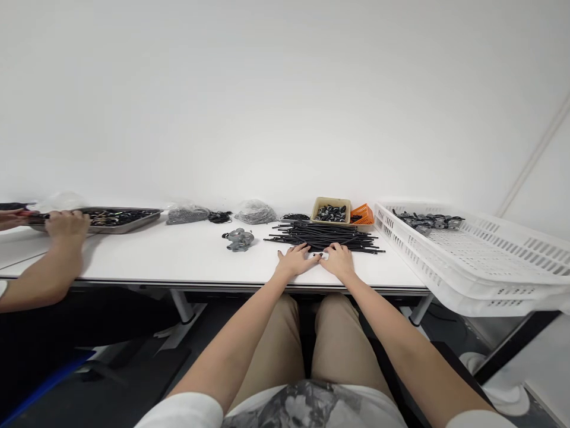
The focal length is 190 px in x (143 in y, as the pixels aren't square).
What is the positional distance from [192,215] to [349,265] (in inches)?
27.14

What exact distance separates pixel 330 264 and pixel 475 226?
716mm

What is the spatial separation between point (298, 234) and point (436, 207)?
0.691 m

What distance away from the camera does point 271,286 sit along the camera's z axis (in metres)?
0.394

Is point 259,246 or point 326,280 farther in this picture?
point 259,246

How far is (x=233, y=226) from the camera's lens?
81.2 centimetres

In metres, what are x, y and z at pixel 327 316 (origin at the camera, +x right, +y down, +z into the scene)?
(0.136, 0.431, 0.585)

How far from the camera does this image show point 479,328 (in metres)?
0.855

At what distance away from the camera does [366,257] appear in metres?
0.560

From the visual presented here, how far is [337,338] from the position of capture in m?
0.497

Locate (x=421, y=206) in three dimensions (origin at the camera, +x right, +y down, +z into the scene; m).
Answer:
(0.648, -0.045, 0.780)

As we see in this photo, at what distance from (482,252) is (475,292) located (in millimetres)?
417

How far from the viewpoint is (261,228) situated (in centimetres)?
78.6

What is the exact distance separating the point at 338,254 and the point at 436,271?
0.239 meters

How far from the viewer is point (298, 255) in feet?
1.686

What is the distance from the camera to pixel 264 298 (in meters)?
0.349

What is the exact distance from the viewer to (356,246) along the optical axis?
59.8 centimetres

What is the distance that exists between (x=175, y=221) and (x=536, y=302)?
1107 mm

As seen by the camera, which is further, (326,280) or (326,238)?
(326,238)

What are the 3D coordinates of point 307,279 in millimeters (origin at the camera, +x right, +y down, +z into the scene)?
(57, 214, 462)
